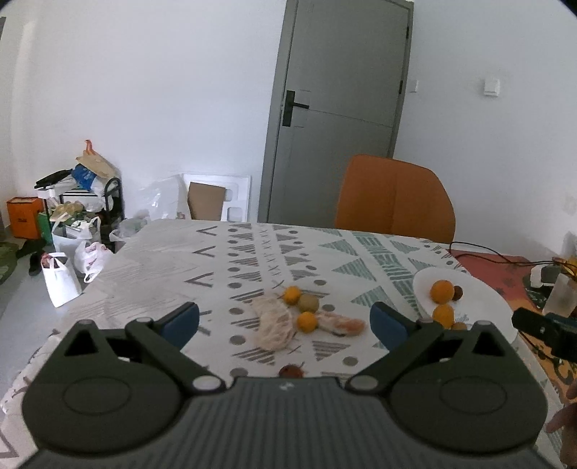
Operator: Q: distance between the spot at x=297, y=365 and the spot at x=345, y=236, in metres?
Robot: 0.359
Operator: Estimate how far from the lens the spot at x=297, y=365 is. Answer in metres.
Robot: 0.268
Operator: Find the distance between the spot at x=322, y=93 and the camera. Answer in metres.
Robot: 1.510
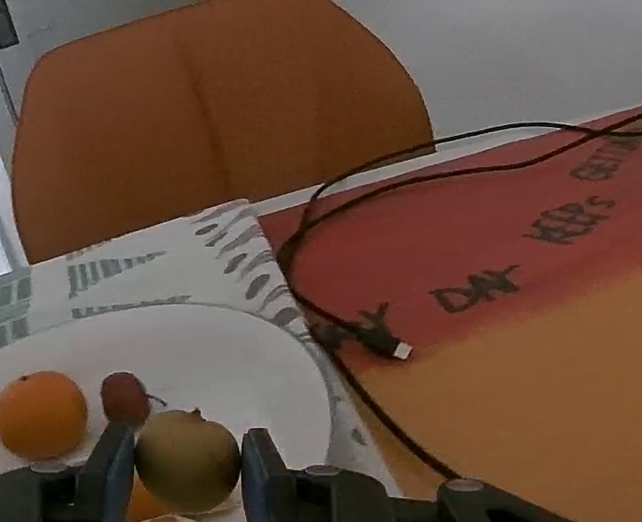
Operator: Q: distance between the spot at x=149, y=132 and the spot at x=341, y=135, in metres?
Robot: 0.220
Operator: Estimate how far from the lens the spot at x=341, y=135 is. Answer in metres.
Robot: 0.752
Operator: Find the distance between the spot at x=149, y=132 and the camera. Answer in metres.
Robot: 0.723
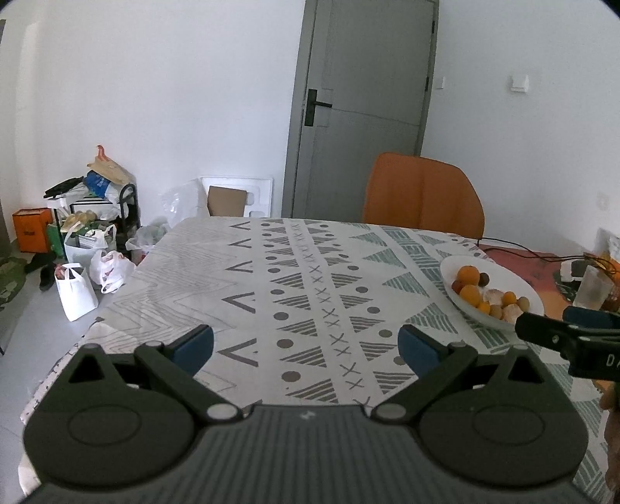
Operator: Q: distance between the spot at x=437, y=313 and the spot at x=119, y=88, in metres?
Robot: 2.041
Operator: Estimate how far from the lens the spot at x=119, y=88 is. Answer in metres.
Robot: 1.310
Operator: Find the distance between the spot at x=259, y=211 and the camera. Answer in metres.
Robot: 1.816
